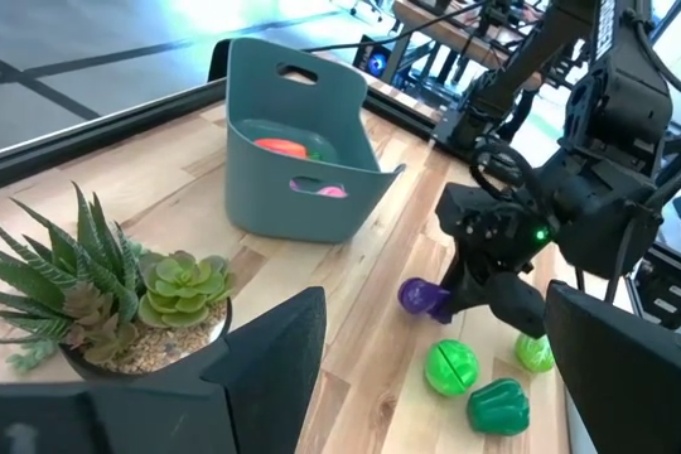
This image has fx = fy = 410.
- the green toy near (x=450, y=366) distance to camera: 367 millimetres
- the green toy near (x=450, y=366) span across: 48 millimetres
